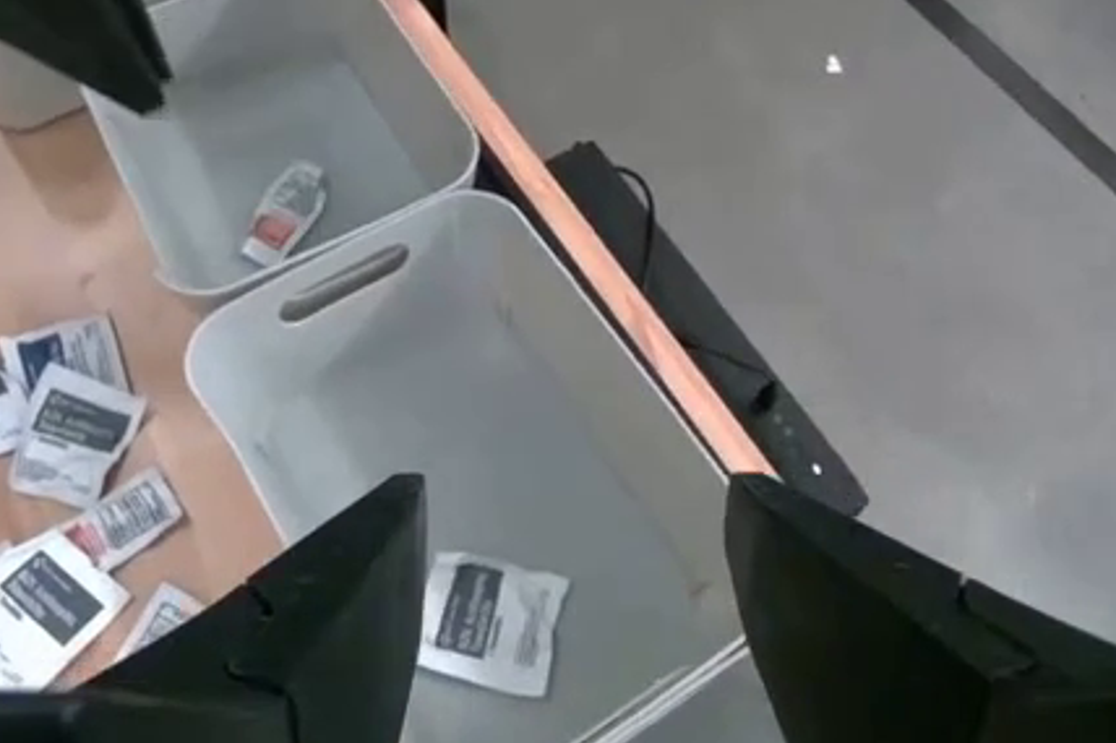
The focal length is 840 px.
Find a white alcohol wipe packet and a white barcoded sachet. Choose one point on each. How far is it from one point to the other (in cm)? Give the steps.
White alcohol wipe packet: pixel (488, 598), depth ~ 33.7 cm
White barcoded sachet: pixel (32, 608), depth ~ 33.2 cm
Offset in the image plane ~ 18.1 cm
Depth offset = 33.7 - 33.2 = 0.5 cm
Total distance = sqrt(offset in the image plane**2 + depth offset**2) = sqrt(18.1**2 + 0.5**2) = 18.1 cm
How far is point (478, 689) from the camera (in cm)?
32.4
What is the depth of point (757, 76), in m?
1.599
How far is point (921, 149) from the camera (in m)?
1.526
